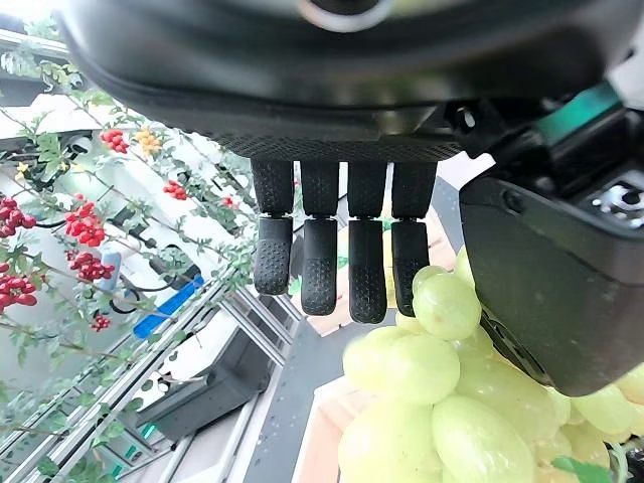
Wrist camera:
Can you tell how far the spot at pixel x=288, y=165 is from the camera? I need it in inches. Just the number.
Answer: 4.9
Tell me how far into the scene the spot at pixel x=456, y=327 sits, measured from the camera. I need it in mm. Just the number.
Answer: 92
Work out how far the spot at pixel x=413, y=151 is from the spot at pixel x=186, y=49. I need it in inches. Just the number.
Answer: 2.1
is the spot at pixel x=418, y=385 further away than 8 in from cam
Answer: No.
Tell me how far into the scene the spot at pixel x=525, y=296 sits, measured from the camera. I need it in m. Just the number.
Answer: 0.072
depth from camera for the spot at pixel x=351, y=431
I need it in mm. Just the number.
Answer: 98
